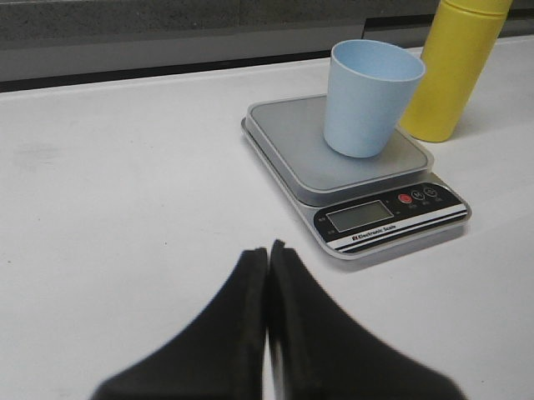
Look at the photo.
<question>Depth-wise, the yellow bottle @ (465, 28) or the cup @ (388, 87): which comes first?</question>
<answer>the cup</answer>
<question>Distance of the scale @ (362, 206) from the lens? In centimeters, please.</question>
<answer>34.7 centimeters</answer>
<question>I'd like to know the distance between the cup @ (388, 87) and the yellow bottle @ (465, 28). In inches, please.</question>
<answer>5.7 inches</answer>
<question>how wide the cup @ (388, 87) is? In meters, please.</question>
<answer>0.065 meters</answer>
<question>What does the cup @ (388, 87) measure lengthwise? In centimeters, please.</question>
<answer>10.0 centimeters</answer>
